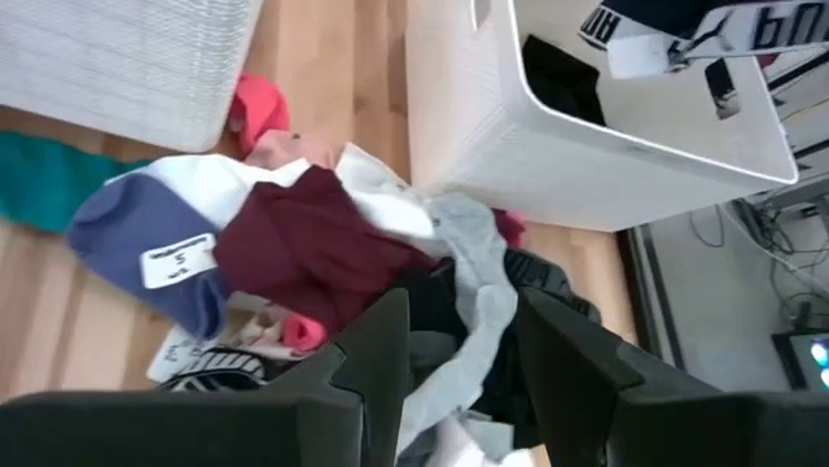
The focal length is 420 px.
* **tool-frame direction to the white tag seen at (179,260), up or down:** down
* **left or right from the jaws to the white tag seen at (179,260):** left
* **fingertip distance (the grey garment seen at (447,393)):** 19.2 centimetres
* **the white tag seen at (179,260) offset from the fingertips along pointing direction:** 18.4 centimetres
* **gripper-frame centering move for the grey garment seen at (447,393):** 0.8 centimetres right and 14.2 centimetres down
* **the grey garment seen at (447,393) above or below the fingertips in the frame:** below
